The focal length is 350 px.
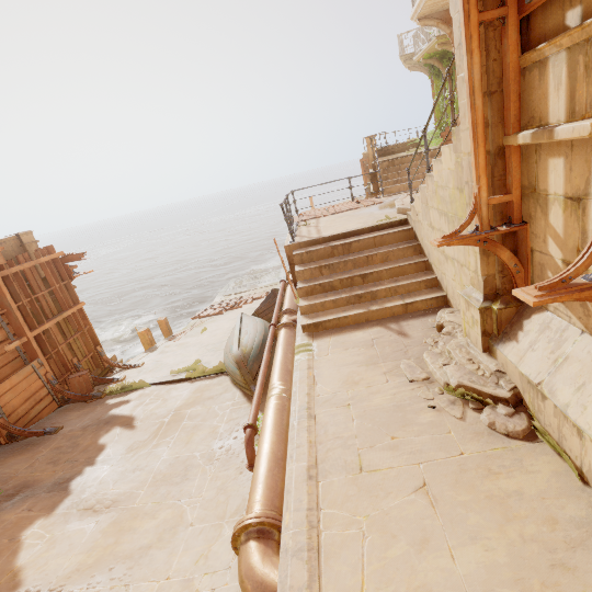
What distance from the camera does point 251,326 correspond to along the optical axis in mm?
10892

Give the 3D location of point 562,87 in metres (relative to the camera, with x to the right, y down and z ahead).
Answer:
(2.22, -1.73, 2.80)

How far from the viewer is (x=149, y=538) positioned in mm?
5455

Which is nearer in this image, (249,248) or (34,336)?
(34,336)

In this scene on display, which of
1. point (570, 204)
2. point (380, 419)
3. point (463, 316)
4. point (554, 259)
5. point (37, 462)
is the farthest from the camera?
point (37, 462)

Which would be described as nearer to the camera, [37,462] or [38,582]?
[38,582]

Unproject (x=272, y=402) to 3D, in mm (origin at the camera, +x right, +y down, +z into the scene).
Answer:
(-404, 1918, 6316)

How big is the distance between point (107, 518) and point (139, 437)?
2303mm

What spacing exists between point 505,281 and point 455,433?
6.21 feet

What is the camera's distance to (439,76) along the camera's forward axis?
64.6 feet

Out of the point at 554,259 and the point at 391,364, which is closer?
the point at 554,259

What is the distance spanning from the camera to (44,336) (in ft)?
37.3

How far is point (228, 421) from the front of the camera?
802 cm

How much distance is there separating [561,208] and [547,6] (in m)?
1.69

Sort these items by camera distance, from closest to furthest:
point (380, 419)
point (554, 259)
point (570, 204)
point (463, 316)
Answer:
point (570, 204) → point (554, 259) → point (380, 419) → point (463, 316)

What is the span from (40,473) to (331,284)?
23.7 feet

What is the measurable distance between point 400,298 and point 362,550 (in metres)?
4.80

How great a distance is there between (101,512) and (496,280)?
722cm

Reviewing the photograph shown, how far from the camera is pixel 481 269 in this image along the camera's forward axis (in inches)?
167

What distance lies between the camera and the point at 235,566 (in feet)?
15.1

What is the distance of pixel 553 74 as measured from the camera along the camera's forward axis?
2.88 m

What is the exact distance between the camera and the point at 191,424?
8.25 meters

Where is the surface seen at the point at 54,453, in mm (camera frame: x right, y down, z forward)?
(-5443, 3564, 8220)
